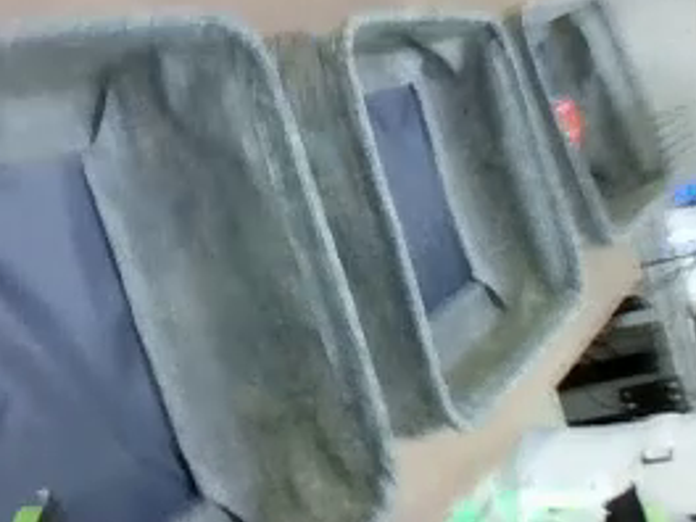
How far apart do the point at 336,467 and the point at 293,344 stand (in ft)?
0.191

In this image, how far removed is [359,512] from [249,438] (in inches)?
2.60

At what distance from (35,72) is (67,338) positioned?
10.8 centimetres

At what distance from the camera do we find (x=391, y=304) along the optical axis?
0.468m

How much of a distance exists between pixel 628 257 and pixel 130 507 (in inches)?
33.22

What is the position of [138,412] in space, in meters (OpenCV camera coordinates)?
(-0.089, 0.065, 0.398)

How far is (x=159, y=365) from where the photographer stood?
41.2 centimetres

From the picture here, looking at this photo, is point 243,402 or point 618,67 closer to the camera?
point 243,402

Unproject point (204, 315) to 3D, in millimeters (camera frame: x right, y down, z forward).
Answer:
(-65, 24, 428)

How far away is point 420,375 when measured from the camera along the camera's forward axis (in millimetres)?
471

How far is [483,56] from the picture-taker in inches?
27.38

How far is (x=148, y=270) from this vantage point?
1.368ft

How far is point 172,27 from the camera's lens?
34.6 cm

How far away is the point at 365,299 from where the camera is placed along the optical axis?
47.5 centimetres

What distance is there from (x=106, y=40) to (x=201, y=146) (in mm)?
87

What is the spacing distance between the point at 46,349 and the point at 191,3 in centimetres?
22.4

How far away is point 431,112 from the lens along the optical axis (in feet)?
2.317

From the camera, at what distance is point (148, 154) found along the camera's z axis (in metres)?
0.416

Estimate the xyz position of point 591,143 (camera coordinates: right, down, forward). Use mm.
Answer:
(267, -128, 1018)
